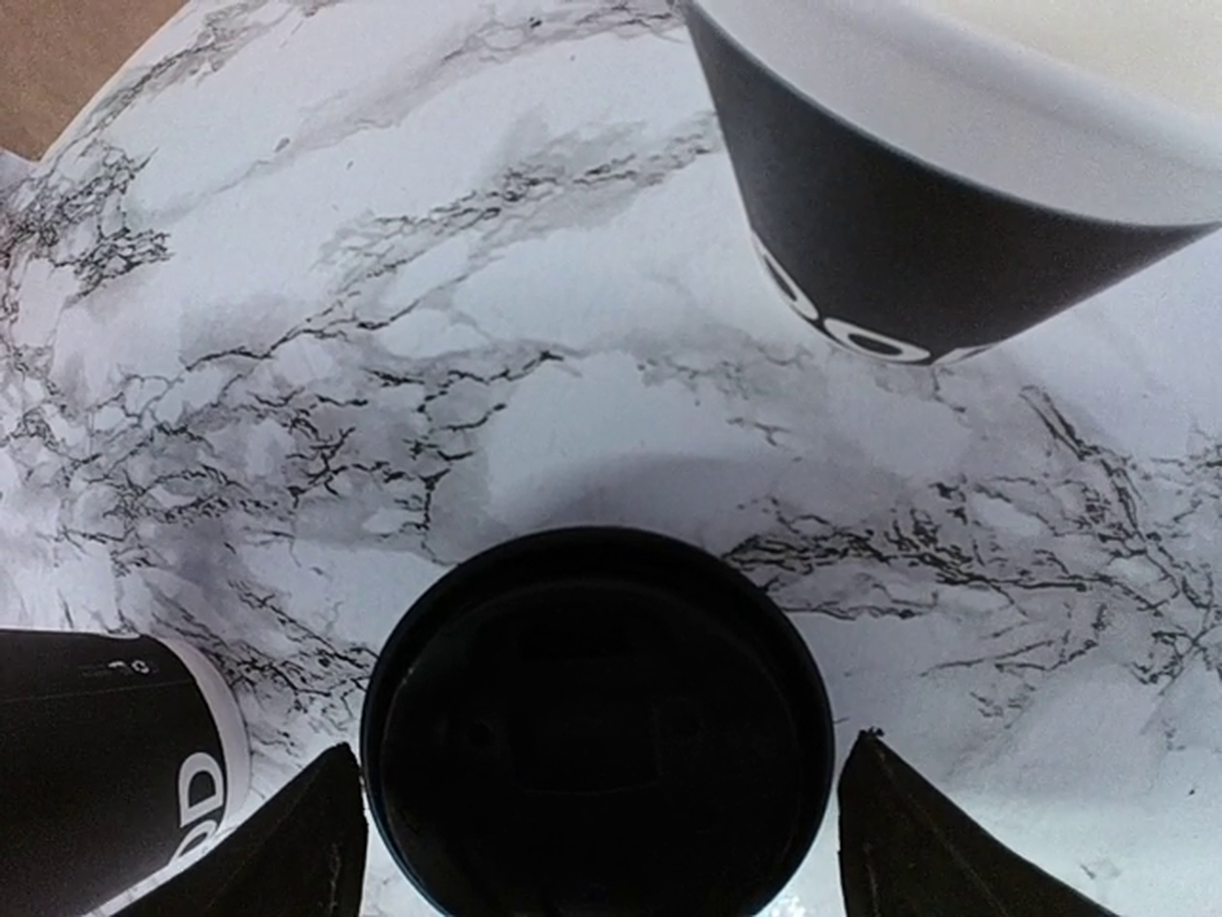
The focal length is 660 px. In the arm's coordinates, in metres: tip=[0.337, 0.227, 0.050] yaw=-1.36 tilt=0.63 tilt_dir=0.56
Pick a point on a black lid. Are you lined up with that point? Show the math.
Black lid: pixel (596, 730)
Where the gripper would land if lowered vertically: (603, 787)
Gap right in the picture: about 0.000 m
Gap up in the picture: about 0.011 m
Picture right, in the arm's axes = (cos(yaw), sin(yaw)) = (cos(-1.36), sin(-1.36)) = (0.209, -0.978)
Picture up, in the arm's axes = (-sin(yaw), cos(yaw)) = (0.978, 0.209)
Move = gap right * picture right + gap up * picture up = 0.000 * (0.209, -0.978) + 0.011 * (0.978, 0.209) = (0.011, 0.002) m
Target = tip + move = (0.337, 0.227) + (0.011, 0.002) = (0.348, 0.229) m
Length of the move = sqrt(0.011^2 + 0.002^2) = 0.011 m
Lined up (within 0.02 m)? 0.011 < 0.02, so yes
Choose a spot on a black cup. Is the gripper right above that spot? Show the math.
Black cup: pixel (944, 182)
Where the gripper would land if lowered vertically: (603, 787)
Gap right in the picture: about 0.040 m
Gap up in the picture: about 0.065 m
Picture right, in the arm's axes = (cos(yaw), sin(yaw)) = (cos(-1.36), sin(-1.36)) = (0.209, -0.978)
Picture up, in the arm's axes = (-sin(yaw), cos(yaw)) = (0.978, 0.209)
Move = gap right * picture right + gap up * picture up = 0.040 * (0.209, -0.978) + 0.065 * (0.978, 0.209) = (0.072, -0.026) m
Target = tip + move = (0.337, 0.227) + (0.072, -0.026) = (0.409, 0.201) m
Length of the move = sqrt(0.072^2 + (-0.026)^2) = 0.077 m
Lined up (within 0.02 m)? 0.077 >= 0.02, so no
